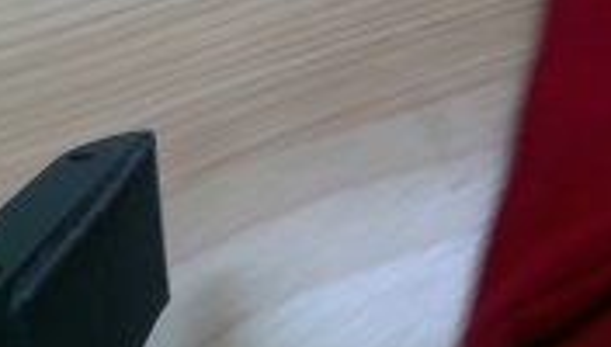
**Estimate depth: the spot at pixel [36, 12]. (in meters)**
Roughly 0.154m.

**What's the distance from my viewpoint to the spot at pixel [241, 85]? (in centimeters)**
About 14.0cm.

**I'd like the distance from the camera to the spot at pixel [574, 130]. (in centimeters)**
I'd estimate 11.1cm.

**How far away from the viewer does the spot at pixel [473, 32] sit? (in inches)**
Depth: 5.4in.

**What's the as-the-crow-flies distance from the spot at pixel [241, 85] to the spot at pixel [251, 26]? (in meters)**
0.014m or so.

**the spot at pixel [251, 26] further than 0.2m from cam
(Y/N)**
N

